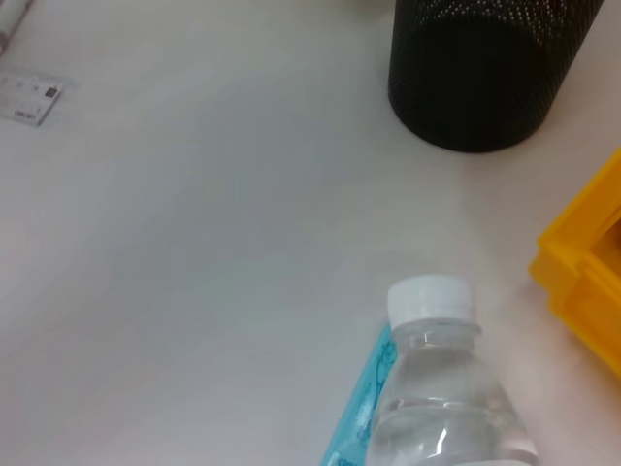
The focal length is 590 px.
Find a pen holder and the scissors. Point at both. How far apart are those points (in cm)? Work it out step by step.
Pen holder: at (485, 68), depth ≈ 22.7 cm
Scissors: at (363, 397), depth ≈ 22.6 cm
Offset in the image plane ≈ 13.5 cm
Depth offset = 22.7 − 22.6 = 0.1 cm
Distance = √(offset in the image plane² + depth offset²) = √(13.5² + 0.1²) = 13.5 cm
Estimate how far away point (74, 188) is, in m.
0.277
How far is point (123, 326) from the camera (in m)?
0.247
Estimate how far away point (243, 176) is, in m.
0.276
